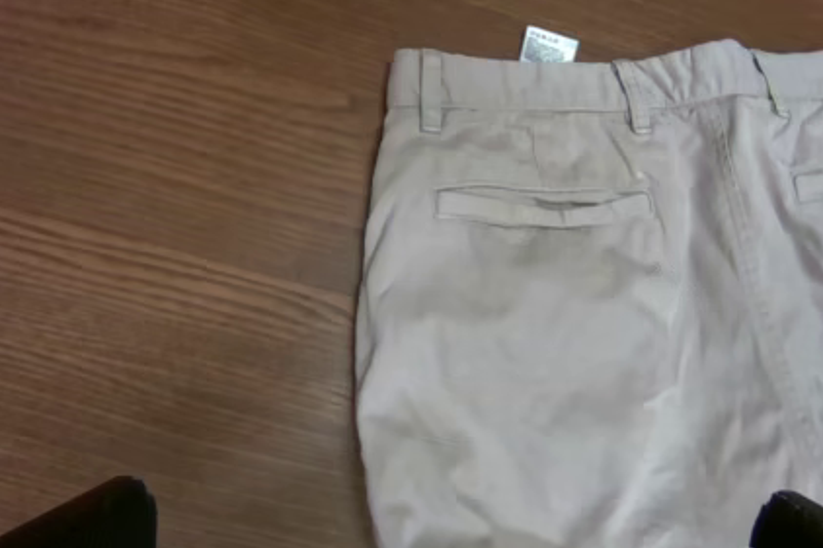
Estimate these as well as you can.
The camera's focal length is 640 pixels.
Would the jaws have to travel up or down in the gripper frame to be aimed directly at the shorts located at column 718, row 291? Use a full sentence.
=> To aim directly at the shorts located at column 718, row 291, the end effector must shift, in its own frame, down.
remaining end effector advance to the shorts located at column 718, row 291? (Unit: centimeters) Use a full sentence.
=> The remaining forward travel before the fingers are even with the shorts located at column 718, row 291 is 30.9 cm.
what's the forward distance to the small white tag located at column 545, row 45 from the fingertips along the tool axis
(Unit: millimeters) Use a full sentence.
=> Projected onto the approach axis, the distance from the fingertips to the small white tag located at column 545, row 45 comes to 388 mm.
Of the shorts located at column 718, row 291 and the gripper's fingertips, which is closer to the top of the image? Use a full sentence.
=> The shorts located at column 718, row 291 is nearer the top of the image than the gripper's fingertips.
